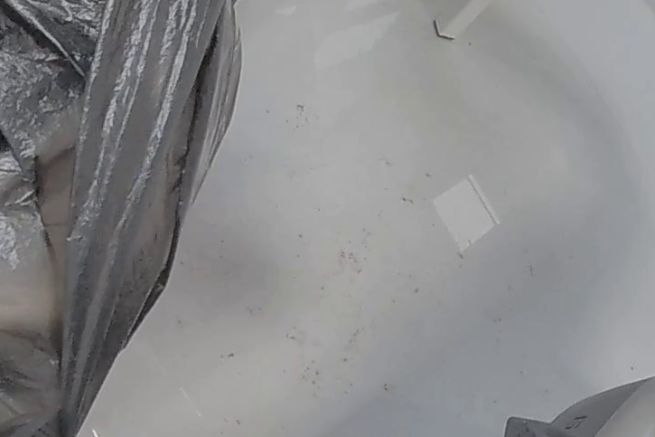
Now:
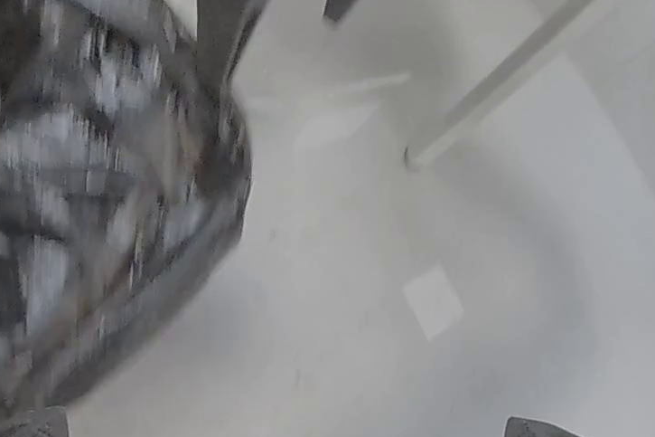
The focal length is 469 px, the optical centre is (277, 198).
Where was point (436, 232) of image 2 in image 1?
[474, 104]
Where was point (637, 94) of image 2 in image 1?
out of view
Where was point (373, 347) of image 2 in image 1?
[419, 225]
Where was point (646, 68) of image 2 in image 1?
out of view
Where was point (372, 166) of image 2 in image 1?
[400, 38]
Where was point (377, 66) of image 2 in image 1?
out of view
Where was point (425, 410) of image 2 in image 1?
[479, 290]
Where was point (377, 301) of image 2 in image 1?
[419, 177]
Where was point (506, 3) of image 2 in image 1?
out of view
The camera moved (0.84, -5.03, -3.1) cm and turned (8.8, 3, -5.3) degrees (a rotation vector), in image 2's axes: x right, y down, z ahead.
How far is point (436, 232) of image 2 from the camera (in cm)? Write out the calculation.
Same point in image 1: (474, 104)
Lens distortion: too large to triangulate
Depth ≈ 58.7 cm
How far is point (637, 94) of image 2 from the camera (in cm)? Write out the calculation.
Same point in image 1: out of view, so can't triangulate
Depth ≈ 89.6 cm
